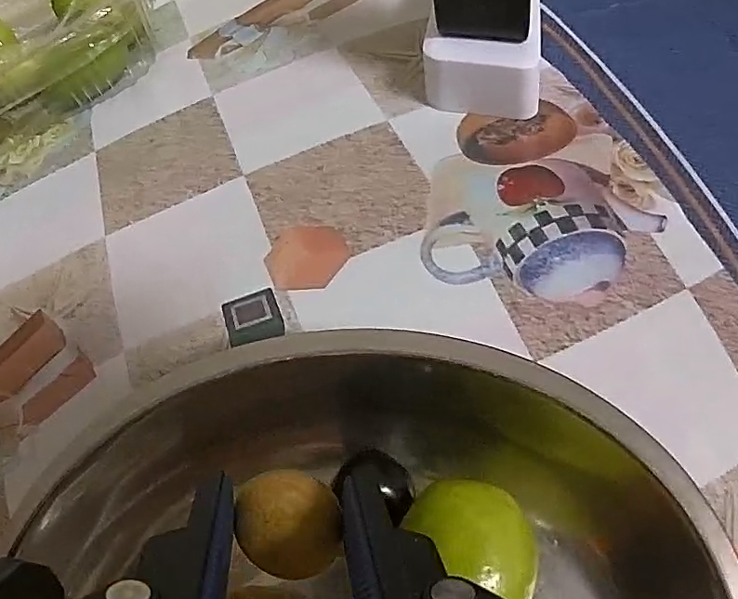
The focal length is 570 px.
| measured depth of the green apple @ (475, 544) (centimetres) | 12 |
| closest between the white block @ (483, 78) and the spot at pixel (685, 295) | spot at pixel (685, 295) |
| depth separation the steel bowl @ (630, 435) to the spot at pixel (133, 188) (centimetres) | 11 |
| lens-to-small yellow-brown fruit @ (286, 523) distance (centimetres) | 11 |
| depth reading for the spot at pixel (722, 415) (centimetres) | 16 |
| the spot at pixel (78, 566) distance from lens (centimetres) | 15 |
| the green apple @ (475, 544) / the steel bowl @ (630, 435) distance (centimetres) | 5 |
